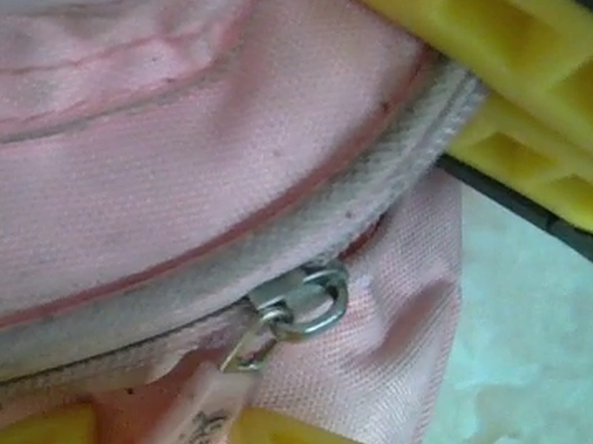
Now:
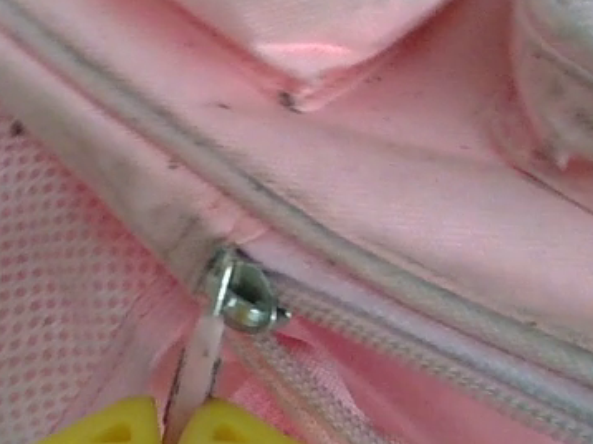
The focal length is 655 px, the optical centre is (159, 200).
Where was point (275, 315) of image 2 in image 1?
moved
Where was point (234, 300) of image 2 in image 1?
moved
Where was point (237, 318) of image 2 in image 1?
moved
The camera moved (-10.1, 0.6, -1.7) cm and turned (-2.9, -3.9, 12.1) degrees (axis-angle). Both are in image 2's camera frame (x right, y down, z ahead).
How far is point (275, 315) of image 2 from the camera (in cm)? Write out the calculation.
Match in image 1: it moved, so can't triangulate
Depth ≈ 9.5 cm
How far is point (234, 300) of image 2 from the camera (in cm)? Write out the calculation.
Match in image 1: it moved, so can't triangulate
Depth ≈ 9.4 cm
